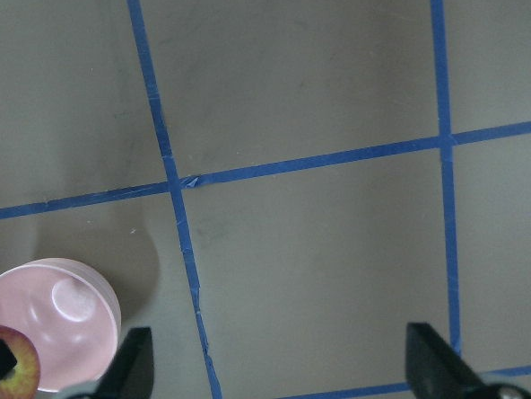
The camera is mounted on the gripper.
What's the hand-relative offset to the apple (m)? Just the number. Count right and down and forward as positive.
(-0.169, +0.093, +0.115)
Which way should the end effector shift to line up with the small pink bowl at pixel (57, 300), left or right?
left
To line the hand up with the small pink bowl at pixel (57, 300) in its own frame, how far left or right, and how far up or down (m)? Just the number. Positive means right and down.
(-0.193, +0.077)
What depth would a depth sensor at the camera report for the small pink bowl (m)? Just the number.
0.396
